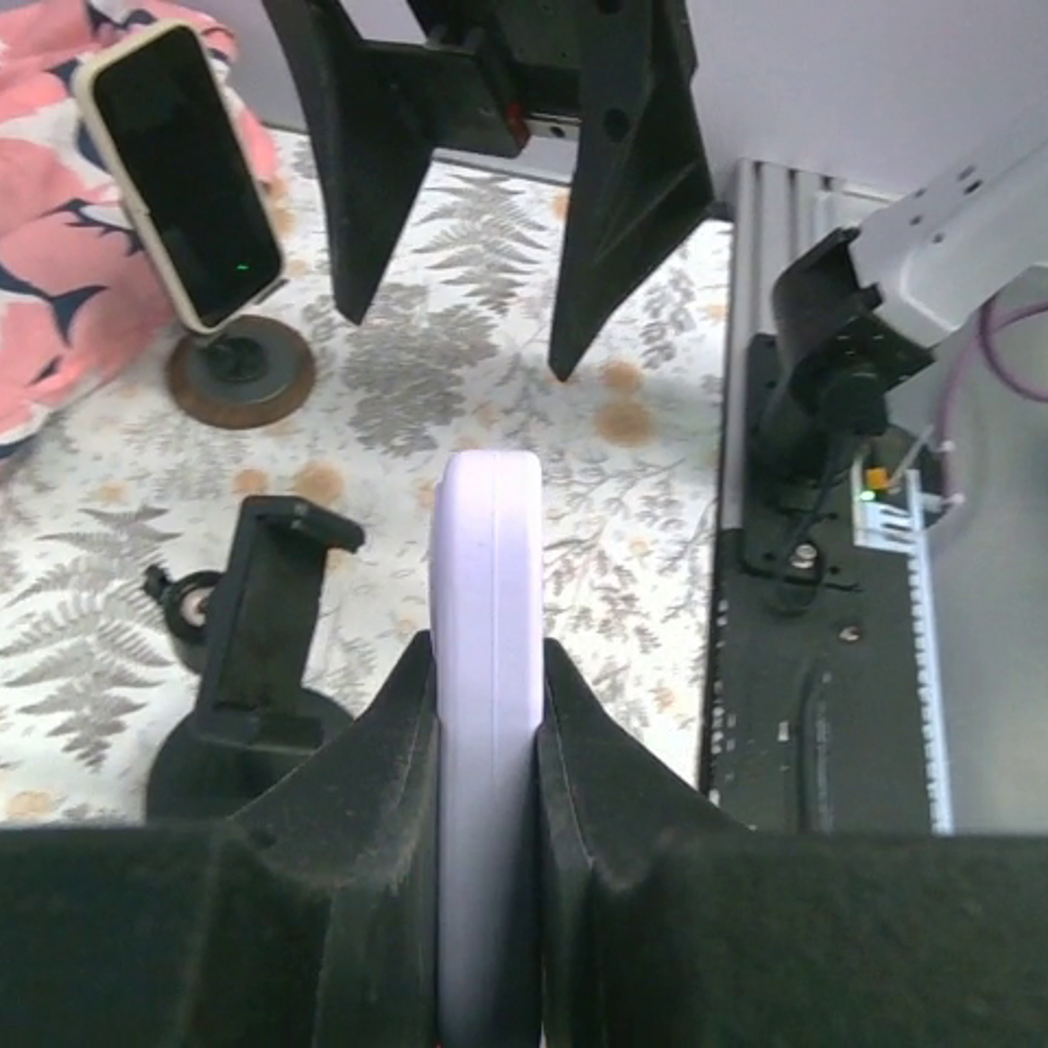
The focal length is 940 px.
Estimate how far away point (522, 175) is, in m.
0.754
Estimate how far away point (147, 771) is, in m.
0.463
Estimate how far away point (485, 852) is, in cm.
10.2
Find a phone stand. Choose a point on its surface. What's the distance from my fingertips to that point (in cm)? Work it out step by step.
Where the fingertips would meet: at (495, 652), depth ~ 14.9 cm
Phone stand: at (243, 370), depth ~ 59.5 cm
Forward = object depth - fingertip depth = 59.5 - 14.9 = 44.6 cm
Right of the fingertips ~ -16.7 cm
Down from the fingertips ~ -12.3 cm
Total distance = sqrt(forward**2 + right**2 + down**2) = sqrt(44.6**2 + (-16.7)**2 + (-12.3)**2) = 49.2 cm
